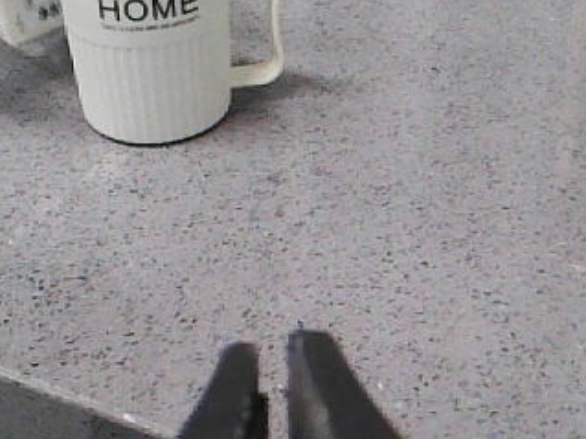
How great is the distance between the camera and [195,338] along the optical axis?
1.038 feet

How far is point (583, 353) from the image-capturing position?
30.7 cm

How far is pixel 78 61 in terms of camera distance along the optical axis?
396mm

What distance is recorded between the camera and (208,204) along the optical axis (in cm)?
38.1

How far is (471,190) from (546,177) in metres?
0.034

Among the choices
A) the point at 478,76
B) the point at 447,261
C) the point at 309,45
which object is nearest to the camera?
the point at 447,261

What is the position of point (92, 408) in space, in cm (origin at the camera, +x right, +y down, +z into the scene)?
(-6.4, 6.0, 29.3)

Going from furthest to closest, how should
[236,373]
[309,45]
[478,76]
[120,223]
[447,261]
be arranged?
[309,45] → [478,76] → [120,223] → [447,261] → [236,373]

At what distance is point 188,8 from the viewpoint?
36.7 cm

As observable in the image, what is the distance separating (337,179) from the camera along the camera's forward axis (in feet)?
1.290

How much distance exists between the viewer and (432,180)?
390 millimetres

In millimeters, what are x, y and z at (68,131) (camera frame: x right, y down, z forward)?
(-109, -43, 433)

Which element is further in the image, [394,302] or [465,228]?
[465,228]

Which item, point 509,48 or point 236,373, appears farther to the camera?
point 509,48

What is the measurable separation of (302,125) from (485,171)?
91mm

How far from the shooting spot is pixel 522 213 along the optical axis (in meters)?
0.369

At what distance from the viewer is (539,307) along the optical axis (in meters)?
0.325

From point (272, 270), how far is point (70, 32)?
0.141m

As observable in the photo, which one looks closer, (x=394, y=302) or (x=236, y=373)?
(x=236, y=373)

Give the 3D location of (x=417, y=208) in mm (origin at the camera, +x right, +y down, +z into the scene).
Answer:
(52, -5, 374)

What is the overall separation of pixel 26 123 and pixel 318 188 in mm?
154

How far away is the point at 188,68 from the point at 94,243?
87 millimetres

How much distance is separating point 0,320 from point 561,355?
0.196 m
